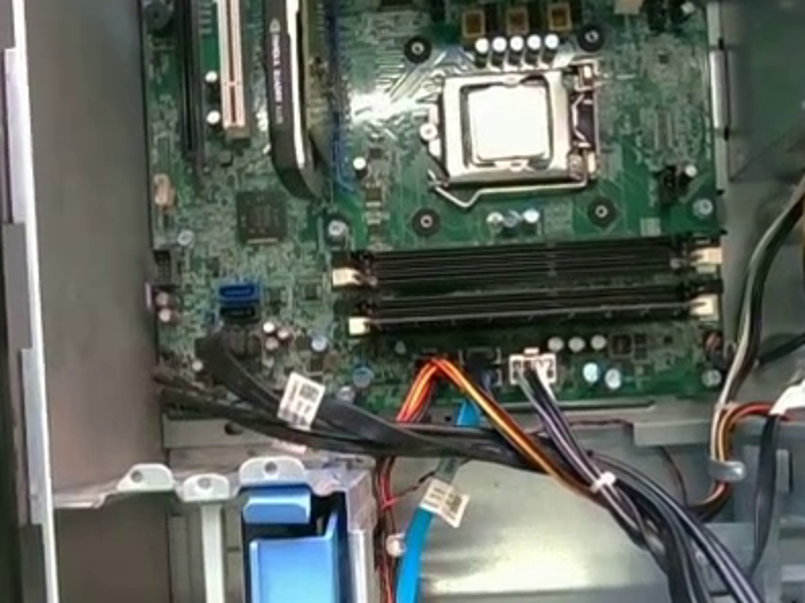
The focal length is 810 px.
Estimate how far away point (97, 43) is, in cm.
30.4
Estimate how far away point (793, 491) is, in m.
0.284
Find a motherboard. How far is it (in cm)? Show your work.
Location: (434, 131)
Opposite edges: (149, 170), (711, 153)
Size in pixels = sqrt((711 - 149)^2 + (170 - 153)^2) = 562 px
Real size ≈ 24.5 cm
Distance = focal length * real size / size in pixels = 810 * 24.5 / 562 = 35.3 cm
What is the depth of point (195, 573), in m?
0.371
